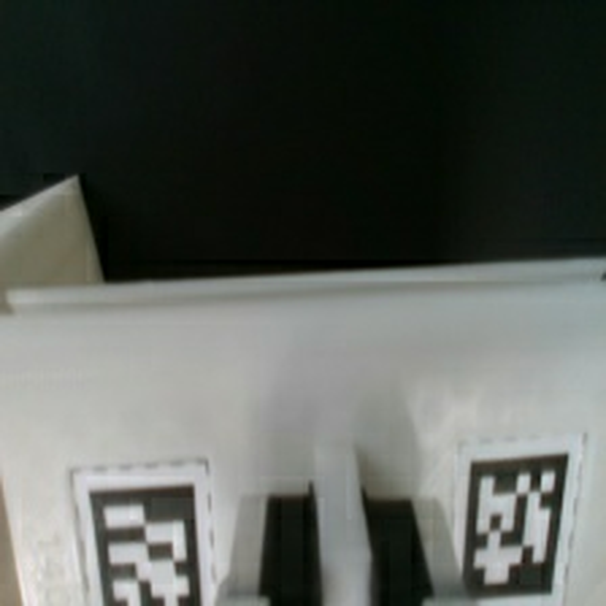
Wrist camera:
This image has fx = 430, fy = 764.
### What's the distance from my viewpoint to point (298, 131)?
12.8cm

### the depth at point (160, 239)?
13.2cm

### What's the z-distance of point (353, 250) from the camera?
13.6cm

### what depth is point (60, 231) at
12.7cm

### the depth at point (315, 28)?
12.3cm

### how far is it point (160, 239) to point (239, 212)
2.5cm

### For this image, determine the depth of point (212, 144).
12.8cm

